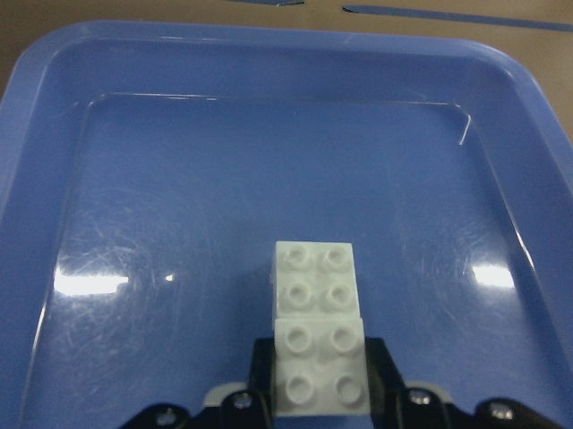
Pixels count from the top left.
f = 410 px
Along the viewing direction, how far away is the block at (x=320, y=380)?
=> Approximately 14.1 cm.
